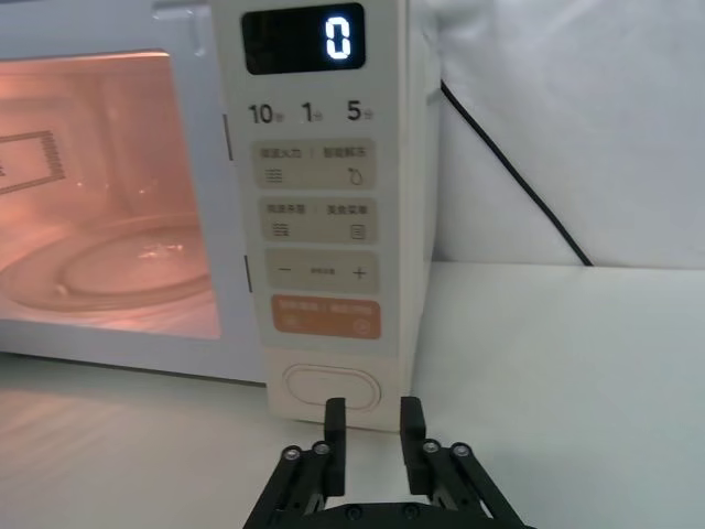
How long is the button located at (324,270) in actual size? Looks like 5.7 centimeters.
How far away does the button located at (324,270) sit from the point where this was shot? Depth: 21.8 centimeters.
